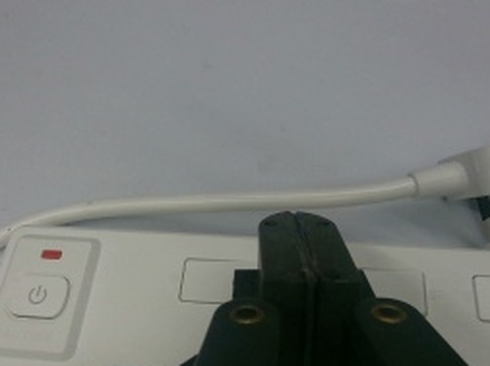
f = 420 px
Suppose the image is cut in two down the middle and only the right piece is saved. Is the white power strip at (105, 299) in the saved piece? no
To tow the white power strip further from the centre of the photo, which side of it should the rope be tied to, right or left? left
